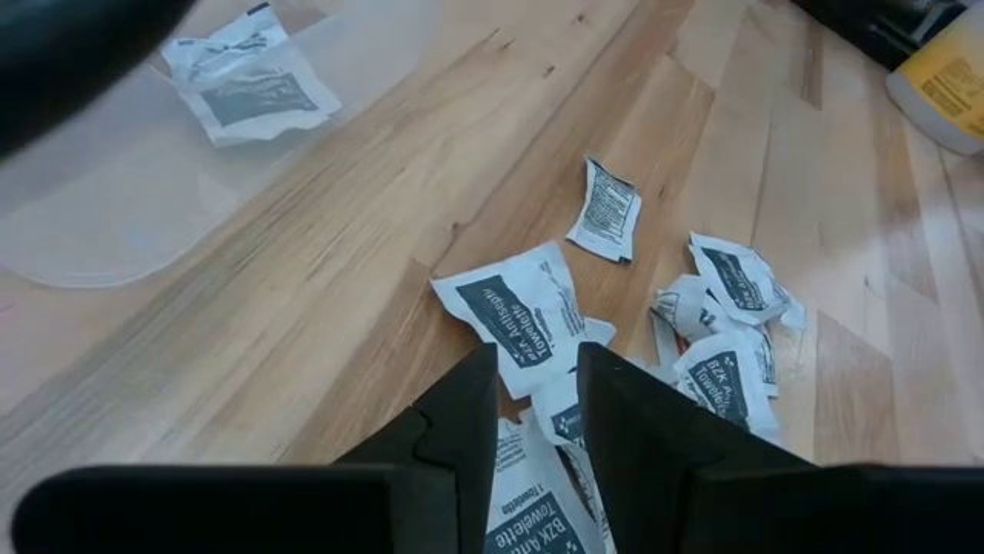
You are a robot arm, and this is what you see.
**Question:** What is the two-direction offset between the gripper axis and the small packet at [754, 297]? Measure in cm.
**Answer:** 10.3 centimeters right, then 2.6 centimeters down

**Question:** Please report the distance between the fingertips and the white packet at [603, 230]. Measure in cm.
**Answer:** about 11.5 centimeters

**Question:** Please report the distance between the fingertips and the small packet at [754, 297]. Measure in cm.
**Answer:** about 15.0 centimeters

